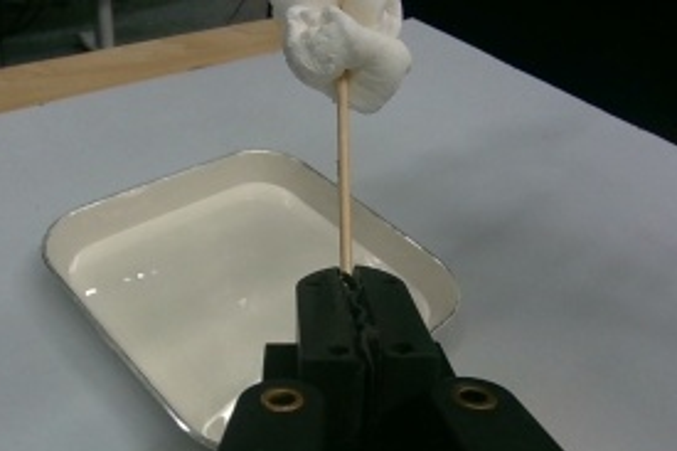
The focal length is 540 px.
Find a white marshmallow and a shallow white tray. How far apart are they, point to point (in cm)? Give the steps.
White marshmallow: pixel (340, 40), depth ≈ 9.7 cm
Shallow white tray: pixel (180, 257), depth ≈ 26.3 cm
Gap across the image ≈ 7.0 cm
Depth gap = 26.3 - 9.7 = 16.6 cm
Distance = √(gap across the image² + depth gap²) = √(7.0² + 16.6²) = 18.0 cm
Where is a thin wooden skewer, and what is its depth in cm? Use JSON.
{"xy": [343, 80], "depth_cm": 10.2}
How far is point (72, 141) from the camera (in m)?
0.32
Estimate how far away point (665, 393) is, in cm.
25.3
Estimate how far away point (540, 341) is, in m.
0.26
